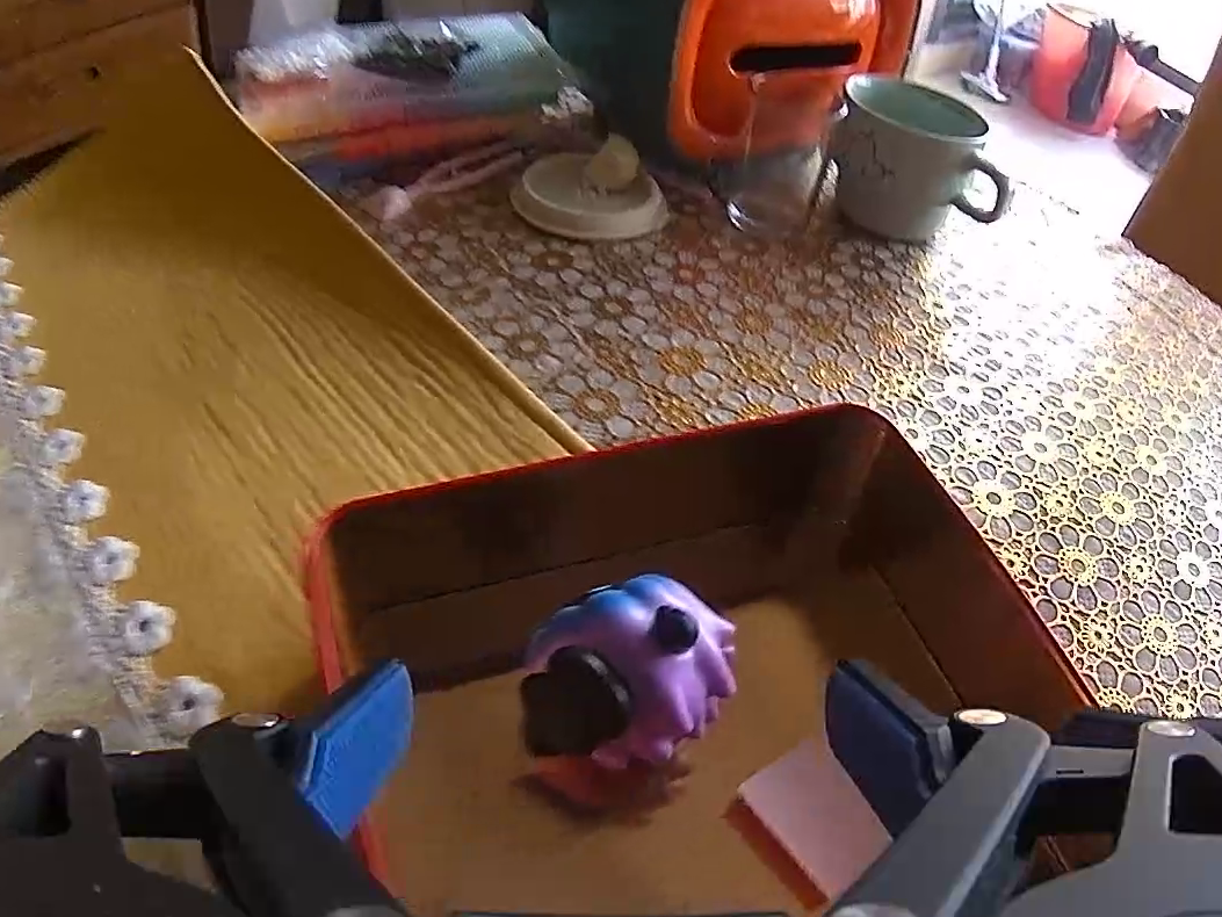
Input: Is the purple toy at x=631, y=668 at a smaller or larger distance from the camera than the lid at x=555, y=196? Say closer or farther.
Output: closer
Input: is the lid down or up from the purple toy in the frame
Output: up
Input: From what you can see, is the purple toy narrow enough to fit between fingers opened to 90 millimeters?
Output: yep
